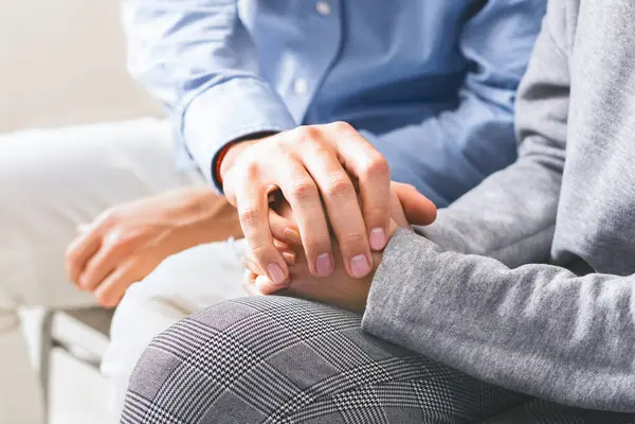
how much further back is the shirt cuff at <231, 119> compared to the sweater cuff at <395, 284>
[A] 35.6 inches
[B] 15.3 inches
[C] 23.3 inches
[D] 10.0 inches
[D]
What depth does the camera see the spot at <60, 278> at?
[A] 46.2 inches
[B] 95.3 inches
[A]
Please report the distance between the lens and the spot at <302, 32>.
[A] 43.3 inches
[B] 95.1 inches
[A]
